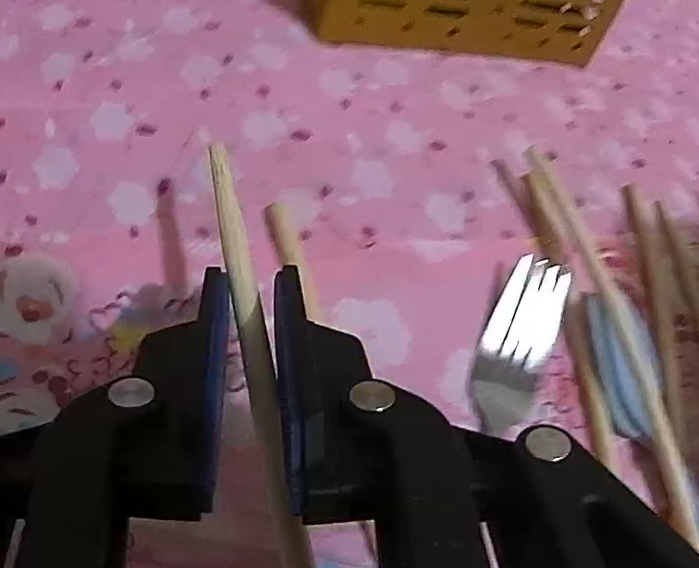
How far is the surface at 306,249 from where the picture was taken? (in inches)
6.9 inches
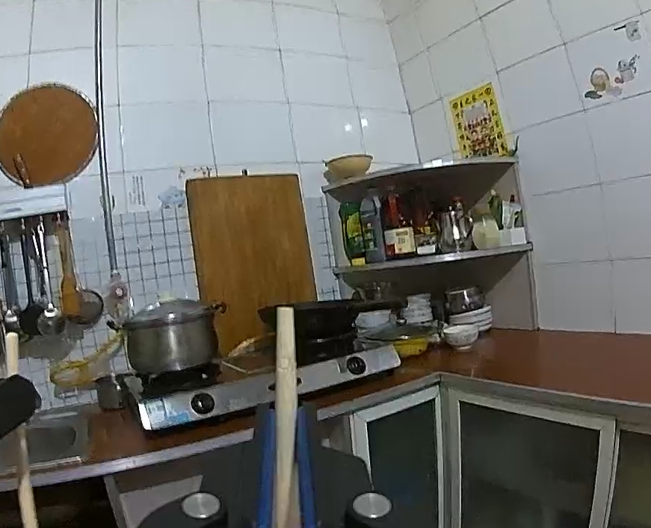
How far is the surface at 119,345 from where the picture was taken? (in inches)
53.0 inches
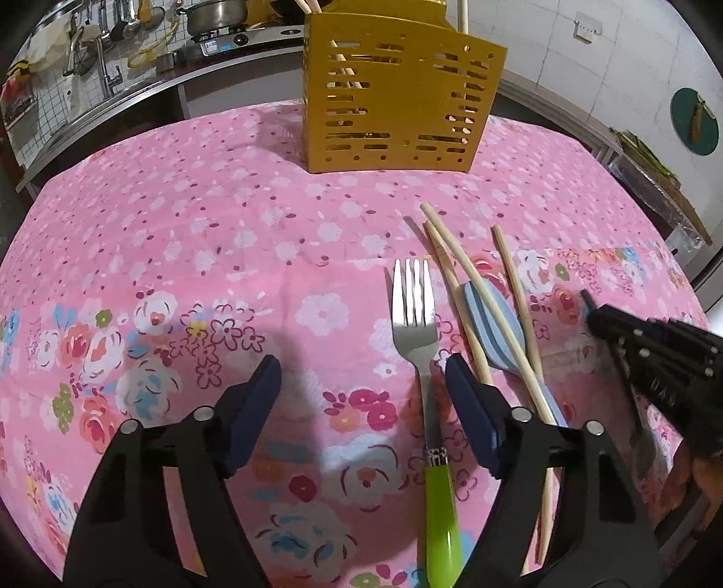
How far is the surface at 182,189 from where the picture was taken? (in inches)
7.3 inches
